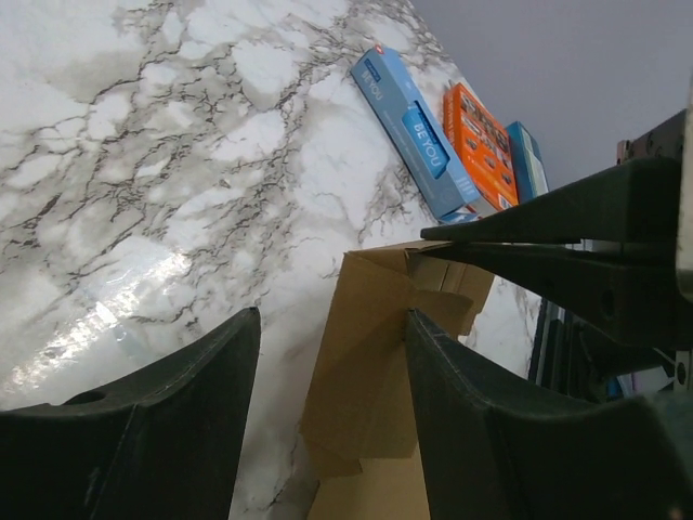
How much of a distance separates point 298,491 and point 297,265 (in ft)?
0.382

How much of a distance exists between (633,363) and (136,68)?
492mm

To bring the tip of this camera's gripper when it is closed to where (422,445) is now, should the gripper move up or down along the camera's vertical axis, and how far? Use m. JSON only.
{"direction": "down", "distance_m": 0.030}

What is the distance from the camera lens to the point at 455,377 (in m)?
0.085

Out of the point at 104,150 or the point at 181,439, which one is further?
the point at 104,150

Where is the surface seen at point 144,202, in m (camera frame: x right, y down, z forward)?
(-0.097, -0.030, 0.199)

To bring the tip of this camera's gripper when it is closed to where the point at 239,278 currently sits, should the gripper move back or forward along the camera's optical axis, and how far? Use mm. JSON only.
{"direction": "forward", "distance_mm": 68}

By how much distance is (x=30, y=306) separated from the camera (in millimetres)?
152

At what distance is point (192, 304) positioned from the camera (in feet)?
0.637

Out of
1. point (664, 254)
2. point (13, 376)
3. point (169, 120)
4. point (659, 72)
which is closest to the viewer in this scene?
point (664, 254)

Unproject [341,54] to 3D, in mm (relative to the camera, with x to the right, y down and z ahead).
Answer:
(-7, -193, 388)

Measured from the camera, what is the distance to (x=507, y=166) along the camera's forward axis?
0.491 m

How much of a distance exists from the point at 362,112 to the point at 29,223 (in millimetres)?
274

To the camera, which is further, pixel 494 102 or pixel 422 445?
pixel 494 102

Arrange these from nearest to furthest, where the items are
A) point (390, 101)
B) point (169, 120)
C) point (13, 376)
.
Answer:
point (13, 376)
point (169, 120)
point (390, 101)

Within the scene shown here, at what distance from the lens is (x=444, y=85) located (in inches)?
21.14

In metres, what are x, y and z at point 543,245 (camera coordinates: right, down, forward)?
(0.071, -0.007, 0.155)

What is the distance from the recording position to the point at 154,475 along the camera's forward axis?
0.069m

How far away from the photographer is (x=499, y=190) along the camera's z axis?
17.44 inches

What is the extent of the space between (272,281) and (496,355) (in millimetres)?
216

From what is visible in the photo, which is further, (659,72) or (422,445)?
(659,72)

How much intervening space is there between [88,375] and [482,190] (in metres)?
0.360

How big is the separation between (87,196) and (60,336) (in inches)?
2.47

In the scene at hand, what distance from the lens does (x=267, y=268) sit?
23.2 centimetres

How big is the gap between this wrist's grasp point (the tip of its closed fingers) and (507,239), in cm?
7.5

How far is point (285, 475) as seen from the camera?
19.0cm

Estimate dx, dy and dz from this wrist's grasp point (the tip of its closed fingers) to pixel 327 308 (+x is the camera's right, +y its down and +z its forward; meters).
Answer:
(-0.006, 0.006, 0.099)
